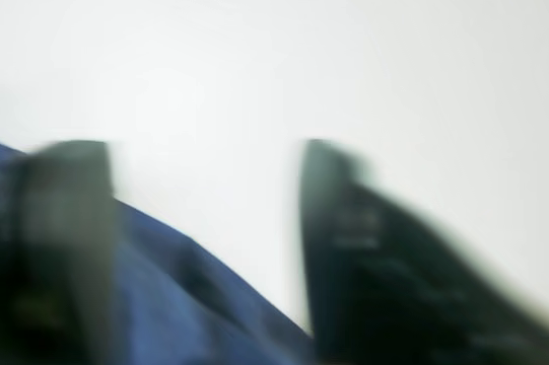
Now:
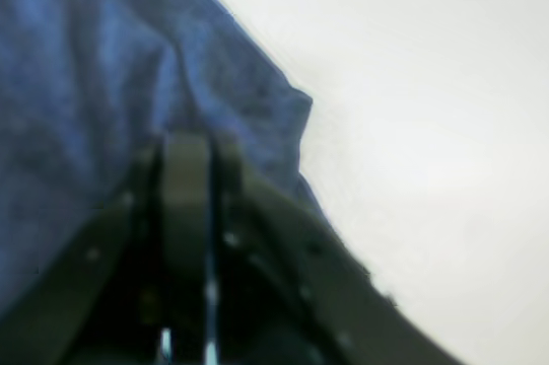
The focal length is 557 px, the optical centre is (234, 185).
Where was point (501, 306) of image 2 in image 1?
out of view
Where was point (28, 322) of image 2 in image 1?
on the gripper
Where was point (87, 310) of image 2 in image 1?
on the gripper
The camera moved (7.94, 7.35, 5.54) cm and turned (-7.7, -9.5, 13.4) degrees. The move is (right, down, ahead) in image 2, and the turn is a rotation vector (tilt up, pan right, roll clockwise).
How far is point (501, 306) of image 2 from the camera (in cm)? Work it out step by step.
Same point in image 1: out of view, so can't triangulate
Estimated depth ≈ 14.9 cm
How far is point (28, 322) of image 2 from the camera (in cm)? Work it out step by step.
Same point in image 1: it moves with the camera, so can't triangulate
Estimated depth ≈ 6.8 cm
